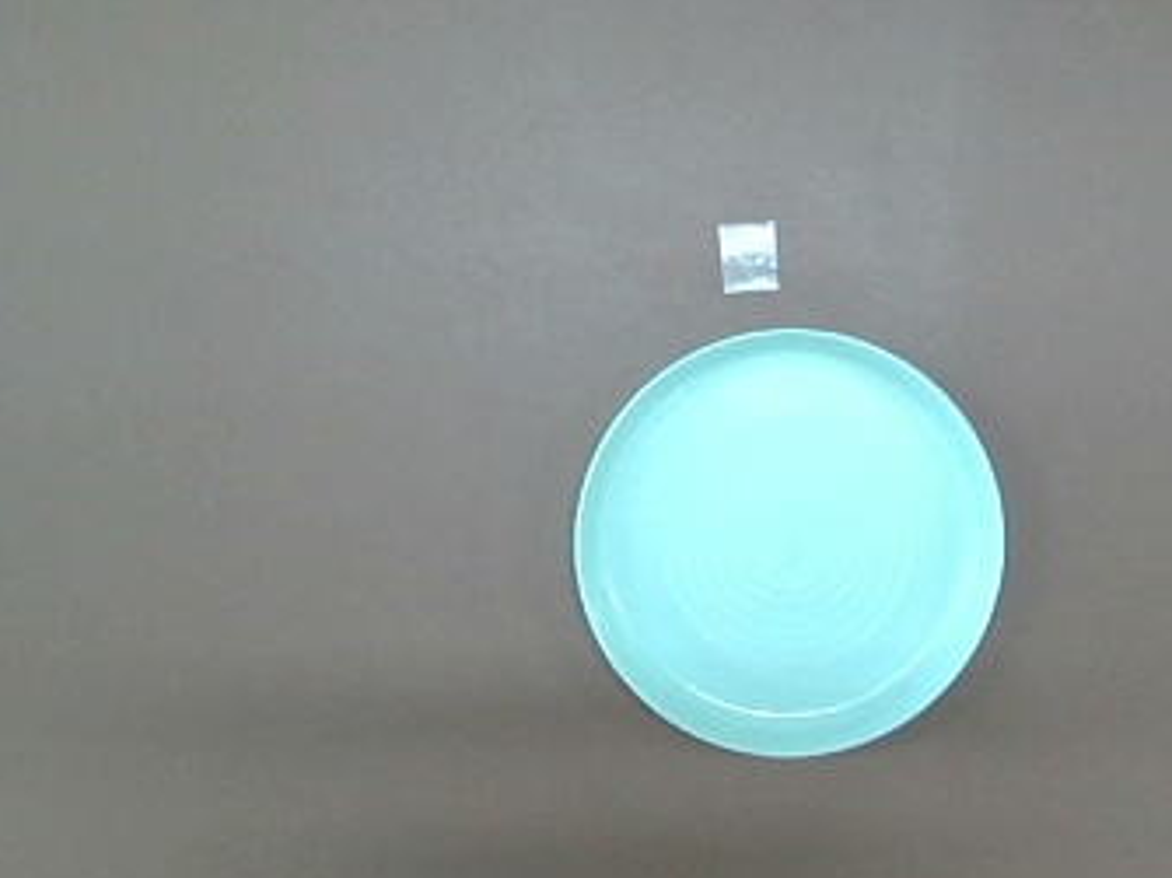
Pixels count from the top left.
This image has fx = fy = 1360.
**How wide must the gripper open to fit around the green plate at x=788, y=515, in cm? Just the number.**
18.6

